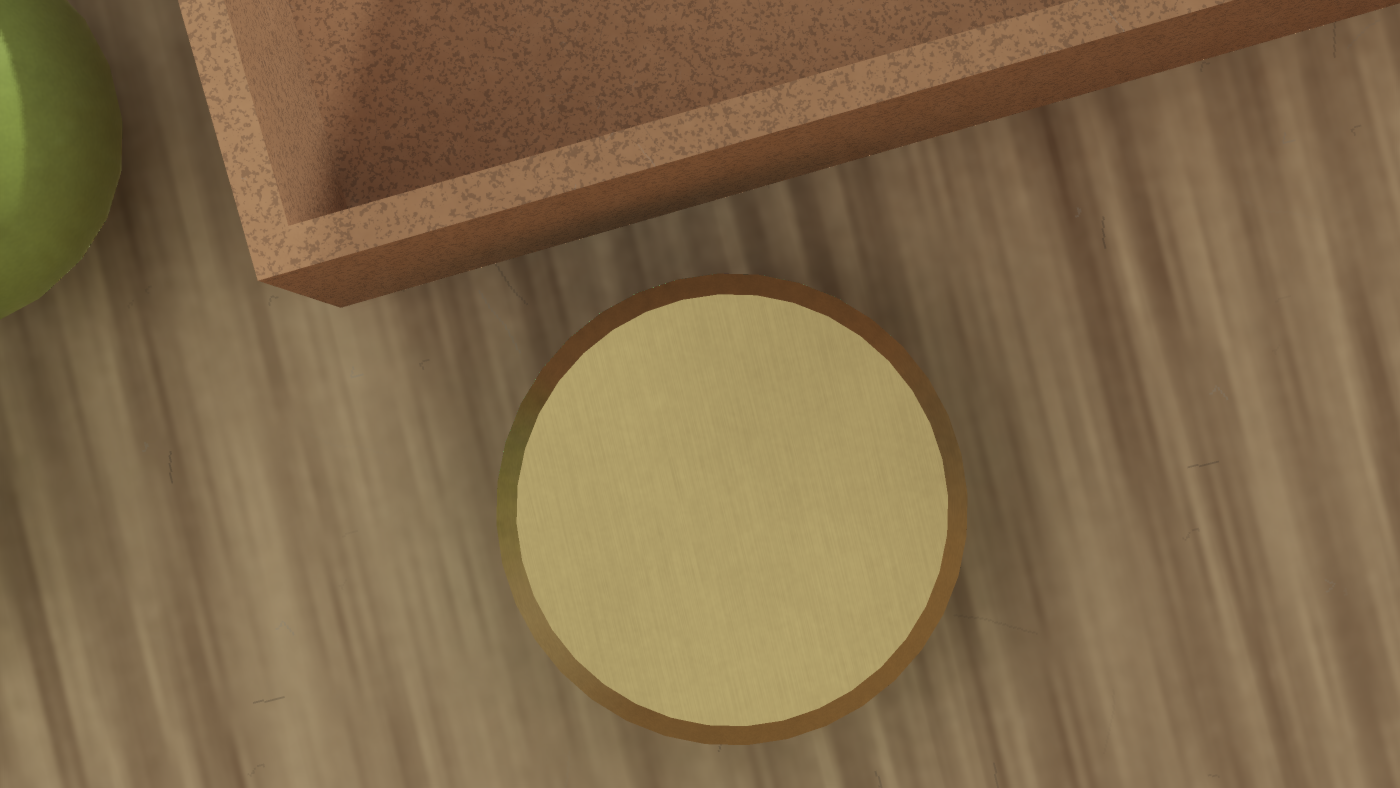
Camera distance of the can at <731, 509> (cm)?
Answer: 36.3 centimeters.
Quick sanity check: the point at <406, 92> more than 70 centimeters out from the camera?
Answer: No.
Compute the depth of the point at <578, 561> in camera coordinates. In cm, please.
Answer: 36.3 centimeters.
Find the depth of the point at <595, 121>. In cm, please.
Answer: 39.6 centimeters.
